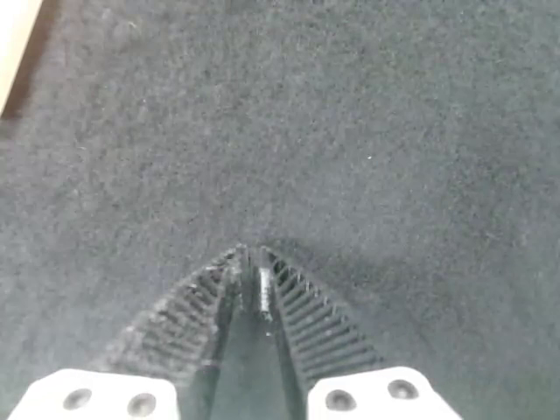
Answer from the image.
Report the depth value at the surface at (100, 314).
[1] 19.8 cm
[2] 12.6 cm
2
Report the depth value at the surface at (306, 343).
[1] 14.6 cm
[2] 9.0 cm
2
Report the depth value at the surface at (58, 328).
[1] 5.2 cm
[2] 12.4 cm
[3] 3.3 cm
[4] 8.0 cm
2
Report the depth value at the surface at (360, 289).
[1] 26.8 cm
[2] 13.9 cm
2
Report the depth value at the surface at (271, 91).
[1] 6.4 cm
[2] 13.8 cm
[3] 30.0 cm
2
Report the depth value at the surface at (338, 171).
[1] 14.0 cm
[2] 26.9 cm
1
